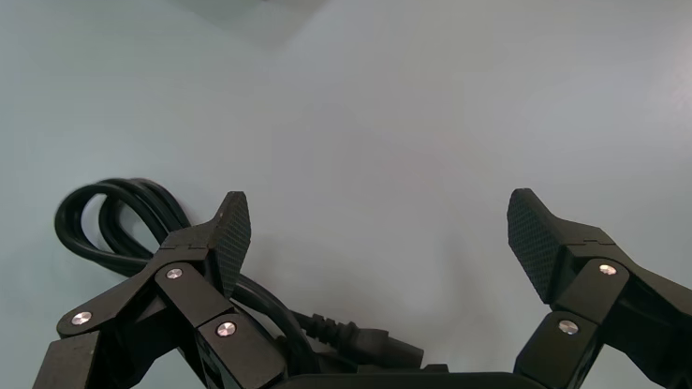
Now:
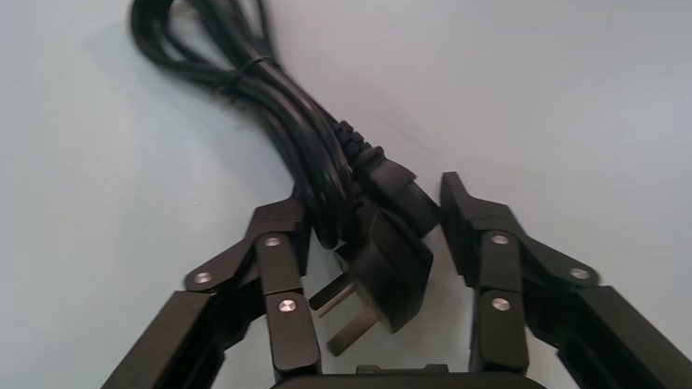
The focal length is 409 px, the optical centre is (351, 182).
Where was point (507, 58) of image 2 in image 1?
[355, 183]
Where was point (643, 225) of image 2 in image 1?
[469, 290]
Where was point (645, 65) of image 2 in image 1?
[451, 168]
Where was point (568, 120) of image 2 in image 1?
[406, 222]
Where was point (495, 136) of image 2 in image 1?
[357, 246]
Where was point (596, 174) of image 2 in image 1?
[432, 259]
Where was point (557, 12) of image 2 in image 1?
[385, 139]
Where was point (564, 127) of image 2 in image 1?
[404, 229]
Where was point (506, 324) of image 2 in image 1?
on the gripper
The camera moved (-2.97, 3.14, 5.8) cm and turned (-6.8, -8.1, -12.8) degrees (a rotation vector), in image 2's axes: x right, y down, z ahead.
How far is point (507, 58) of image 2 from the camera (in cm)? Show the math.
In image 1: (355, 183)
Lens distortion: small
Corrected for the turn = (355, 183) rotated by (6.8, 8.1, 12.8) degrees = (418, 142)
Shift in x = 418 - 507 = -89 px
Pixels from centre = 418 - 351 = 67 px
Depth = (focal length * move right - pixels from centre * move ahead) / shift = (409 * (-2.97) - 67 * 5.8) / (-89) = (-1214.73 - 388.6) / (-89) = -1603.33 / (-89) = 18.0 cm
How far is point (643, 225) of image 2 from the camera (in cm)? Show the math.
In image 1: (469, 290)
Lens distortion: small
Corrected for the turn = (469, 290) rotated by (6.8, 8.1, 12.8) degrees = (507, 274)
Shift in x = 507 - 643 = -136 px
Pixels from centre = 507 - 351 = 156 px
Depth = (focal length * move right - pixels from centre * move ahead) / shift = (409 * (-2.97) - 156 * 5.8) / (-136) = (-1214.73 - 904.8) / (-136) = -2119.53 / (-136) = 15.6 cm
